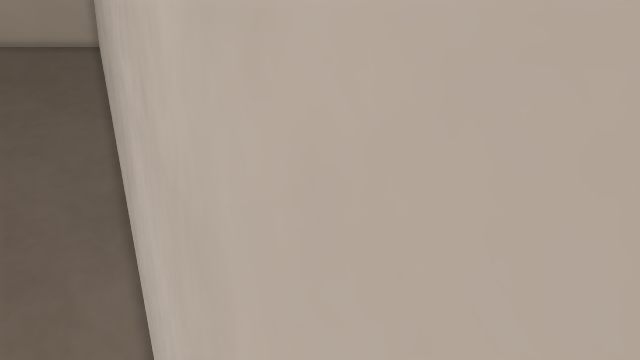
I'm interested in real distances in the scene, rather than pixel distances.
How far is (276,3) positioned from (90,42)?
2.331 m

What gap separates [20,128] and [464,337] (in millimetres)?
1968

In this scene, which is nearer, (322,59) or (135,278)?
(322,59)

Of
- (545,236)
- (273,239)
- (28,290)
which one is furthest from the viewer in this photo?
(28,290)

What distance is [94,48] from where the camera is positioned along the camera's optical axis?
2.140 m

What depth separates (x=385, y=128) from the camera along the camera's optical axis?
0.325 feet

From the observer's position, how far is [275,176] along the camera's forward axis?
6.56 inches

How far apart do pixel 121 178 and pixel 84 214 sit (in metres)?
0.194

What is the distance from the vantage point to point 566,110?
0.198 feet

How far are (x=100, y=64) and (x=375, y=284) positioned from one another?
227.2 centimetres

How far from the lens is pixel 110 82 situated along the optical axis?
1.486m

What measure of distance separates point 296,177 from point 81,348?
1.273 meters

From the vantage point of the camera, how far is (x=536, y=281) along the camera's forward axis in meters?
0.068

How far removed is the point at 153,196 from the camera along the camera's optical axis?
0.618m

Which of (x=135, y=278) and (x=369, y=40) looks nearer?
(x=369, y=40)

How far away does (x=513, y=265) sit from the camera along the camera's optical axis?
0.236 ft

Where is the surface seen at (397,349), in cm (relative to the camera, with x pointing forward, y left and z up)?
(10.6, -1.8, -4.0)

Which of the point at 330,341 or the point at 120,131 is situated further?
the point at 120,131

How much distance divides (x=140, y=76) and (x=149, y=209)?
22.9 cm

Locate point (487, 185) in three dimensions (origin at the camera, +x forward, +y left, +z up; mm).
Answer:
(75, -28, -1)

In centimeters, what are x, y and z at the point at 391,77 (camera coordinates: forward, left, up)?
(9.5, -1.5, 2.2)

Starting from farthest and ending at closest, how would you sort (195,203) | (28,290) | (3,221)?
(3,221) > (28,290) > (195,203)

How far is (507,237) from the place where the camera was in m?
0.072
